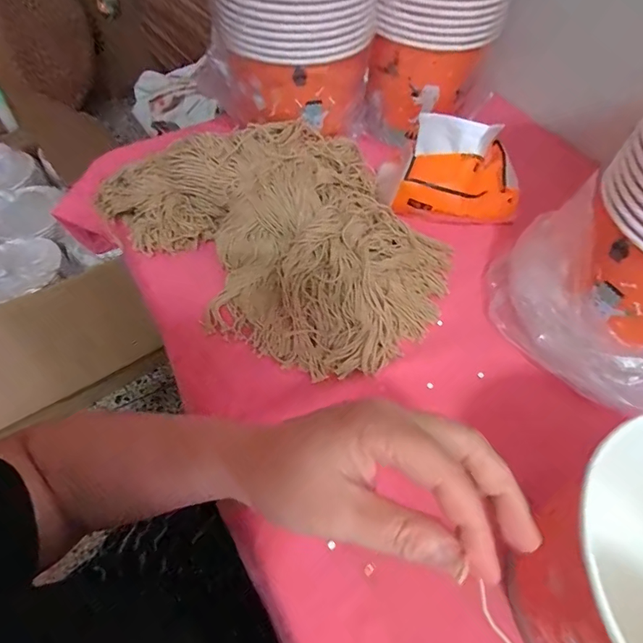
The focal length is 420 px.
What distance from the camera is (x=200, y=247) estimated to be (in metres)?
0.45

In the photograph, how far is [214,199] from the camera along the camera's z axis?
42.4cm

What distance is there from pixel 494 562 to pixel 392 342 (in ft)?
0.74

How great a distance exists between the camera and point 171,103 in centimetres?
97.8

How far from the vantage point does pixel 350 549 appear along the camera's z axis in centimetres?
30.3

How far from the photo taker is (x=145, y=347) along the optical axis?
984 millimetres

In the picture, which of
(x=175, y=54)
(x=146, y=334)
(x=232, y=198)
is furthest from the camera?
(x=175, y=54)

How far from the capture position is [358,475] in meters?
0.18

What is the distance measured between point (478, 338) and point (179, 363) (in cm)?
28.3

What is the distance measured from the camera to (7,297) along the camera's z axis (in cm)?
74.9

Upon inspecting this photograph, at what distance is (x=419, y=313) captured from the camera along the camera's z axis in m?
0.41

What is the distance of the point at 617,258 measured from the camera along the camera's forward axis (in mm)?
325

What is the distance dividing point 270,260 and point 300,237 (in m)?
0.04

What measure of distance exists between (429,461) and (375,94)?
47.7 cm

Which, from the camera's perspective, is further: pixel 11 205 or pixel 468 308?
pixel 11 205

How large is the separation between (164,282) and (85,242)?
0.26 metres

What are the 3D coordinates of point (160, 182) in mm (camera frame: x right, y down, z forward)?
(-162, -141, 426)

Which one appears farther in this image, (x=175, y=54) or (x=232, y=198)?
(x=175, y=54)

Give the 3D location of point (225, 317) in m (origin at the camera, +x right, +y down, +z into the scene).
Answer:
(-0.091, -0.004, 0.402)

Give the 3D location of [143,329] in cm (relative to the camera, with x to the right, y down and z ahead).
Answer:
(-40.3, 1.7, 95.8)

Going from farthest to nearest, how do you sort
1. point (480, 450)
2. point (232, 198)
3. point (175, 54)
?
point (175, 54) > point (232, 198) > point (480, 450)

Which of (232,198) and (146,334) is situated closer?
(232,198)

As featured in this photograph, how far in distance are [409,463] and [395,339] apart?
0.21m
